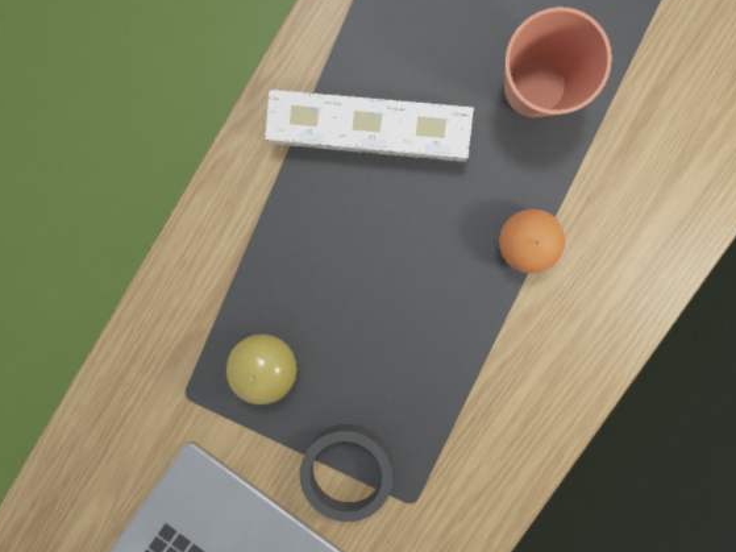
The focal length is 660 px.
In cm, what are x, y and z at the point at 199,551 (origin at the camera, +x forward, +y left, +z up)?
(71.9, 18.5, -30.2)

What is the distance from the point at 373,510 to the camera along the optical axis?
2.251 ft

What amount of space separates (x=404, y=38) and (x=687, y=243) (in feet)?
1.156

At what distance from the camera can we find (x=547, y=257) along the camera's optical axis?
621 mm

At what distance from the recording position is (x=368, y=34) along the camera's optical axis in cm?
66.8

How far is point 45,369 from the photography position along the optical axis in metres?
1.375

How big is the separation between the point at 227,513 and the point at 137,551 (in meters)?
0.113

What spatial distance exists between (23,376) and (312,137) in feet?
3.470

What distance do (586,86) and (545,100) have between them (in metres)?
0.069

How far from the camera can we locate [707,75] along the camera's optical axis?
2.133 feet

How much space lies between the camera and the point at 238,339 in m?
0.705

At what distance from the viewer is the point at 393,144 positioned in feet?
2.089

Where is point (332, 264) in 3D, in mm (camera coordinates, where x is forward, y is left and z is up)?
(691, 37, 13)

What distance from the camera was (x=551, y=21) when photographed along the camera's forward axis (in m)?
0.572

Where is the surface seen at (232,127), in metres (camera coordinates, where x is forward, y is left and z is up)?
(0.689, 0.142, 0.156)

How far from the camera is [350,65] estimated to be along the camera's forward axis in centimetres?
67.2
